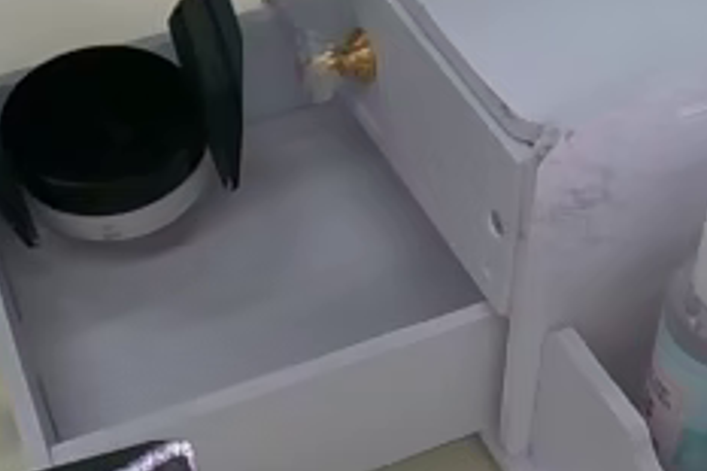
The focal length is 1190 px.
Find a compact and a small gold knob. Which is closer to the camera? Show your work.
Compact: pixel (101, 126), depth: about 33.2 cm
Small gold knob: pixel (350, 59), depth: about 29.5 cm
Depths: 29.5 < 33.2
Closer: small gold knob
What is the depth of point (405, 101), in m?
0.285
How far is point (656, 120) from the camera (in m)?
0.249
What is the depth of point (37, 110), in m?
0.327
